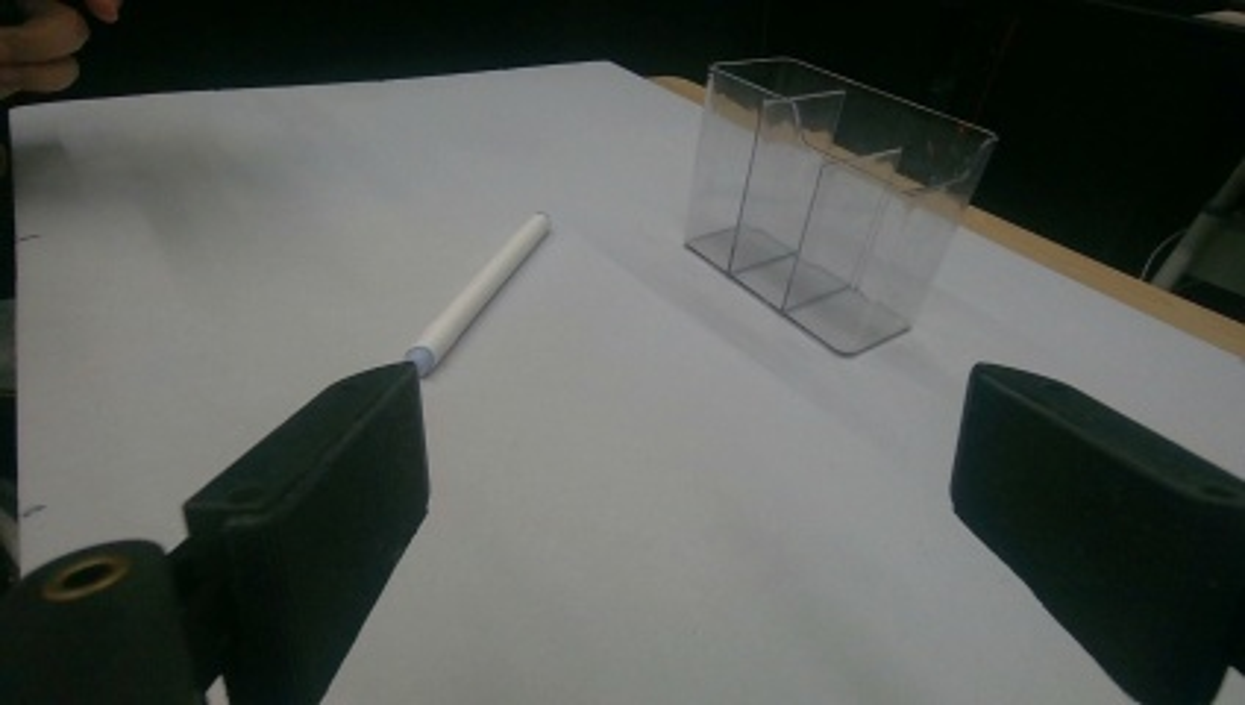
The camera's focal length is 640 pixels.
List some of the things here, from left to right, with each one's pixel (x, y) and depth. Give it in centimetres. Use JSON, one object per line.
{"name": "white marker pen", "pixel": [433, 345], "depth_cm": 26.7}
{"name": "clear plastic organizer", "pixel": [835, 201], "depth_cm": 28.0}

